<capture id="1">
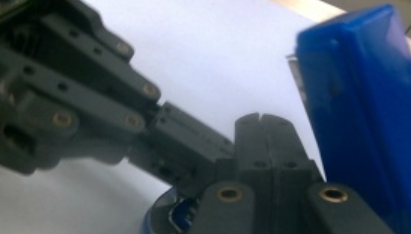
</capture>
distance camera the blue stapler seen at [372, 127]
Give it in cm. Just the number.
6.6
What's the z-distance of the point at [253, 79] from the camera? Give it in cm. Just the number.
24.3
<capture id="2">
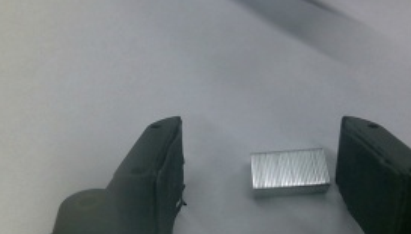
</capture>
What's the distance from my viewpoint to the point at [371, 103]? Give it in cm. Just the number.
11.7
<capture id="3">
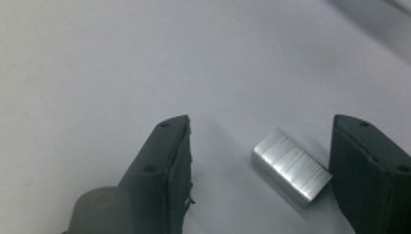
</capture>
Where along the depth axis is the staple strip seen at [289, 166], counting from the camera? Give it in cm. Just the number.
10.6
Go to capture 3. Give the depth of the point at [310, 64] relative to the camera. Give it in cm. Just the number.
12.9
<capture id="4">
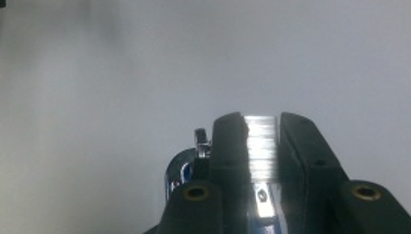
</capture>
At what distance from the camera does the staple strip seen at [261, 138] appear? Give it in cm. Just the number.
9.9
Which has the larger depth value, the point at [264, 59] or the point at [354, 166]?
point at [264, 59]
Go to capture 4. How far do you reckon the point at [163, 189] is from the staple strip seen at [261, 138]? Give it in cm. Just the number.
10.7
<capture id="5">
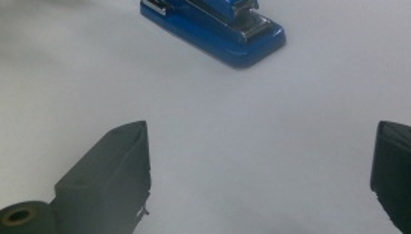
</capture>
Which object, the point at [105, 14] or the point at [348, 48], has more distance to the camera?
point at [105, 14]
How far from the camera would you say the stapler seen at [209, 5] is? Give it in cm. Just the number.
22.5
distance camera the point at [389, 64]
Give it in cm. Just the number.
20.1
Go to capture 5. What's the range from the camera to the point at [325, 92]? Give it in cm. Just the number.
19.0
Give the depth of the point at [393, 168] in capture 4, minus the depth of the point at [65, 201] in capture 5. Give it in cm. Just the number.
11.5
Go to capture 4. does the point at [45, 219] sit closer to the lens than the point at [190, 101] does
yes
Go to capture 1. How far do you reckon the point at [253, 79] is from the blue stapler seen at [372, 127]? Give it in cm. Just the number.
18.0
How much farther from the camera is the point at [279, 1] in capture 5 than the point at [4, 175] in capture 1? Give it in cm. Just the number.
10.2
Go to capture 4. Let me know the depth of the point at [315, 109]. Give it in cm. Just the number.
21.3
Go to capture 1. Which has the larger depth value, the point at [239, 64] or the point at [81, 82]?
point at [239, 64]
